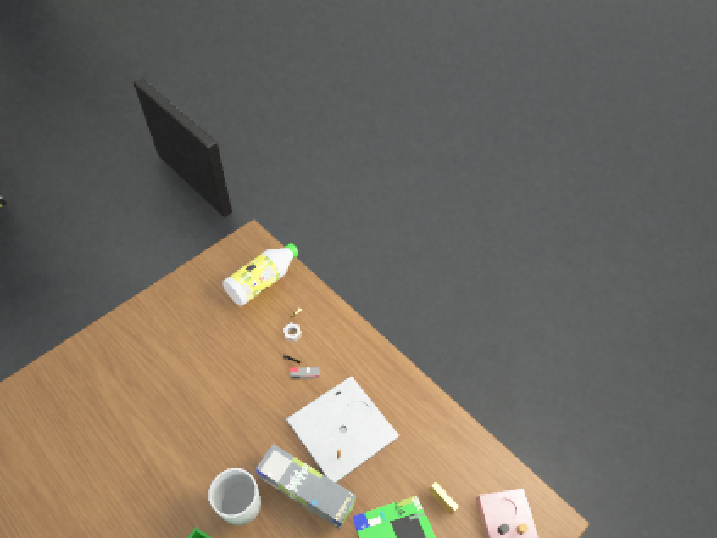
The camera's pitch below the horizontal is 54 deg.
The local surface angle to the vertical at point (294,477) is 89 deg.
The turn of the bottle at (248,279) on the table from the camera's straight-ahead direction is 40 deg.
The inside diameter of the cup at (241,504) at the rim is 68 mm.
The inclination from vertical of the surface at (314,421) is 90 deg.
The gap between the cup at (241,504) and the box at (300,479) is 17 mm.
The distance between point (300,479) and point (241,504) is 118 mm.
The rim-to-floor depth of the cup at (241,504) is 84 mm.
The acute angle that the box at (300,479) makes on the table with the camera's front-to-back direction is 64 deg.
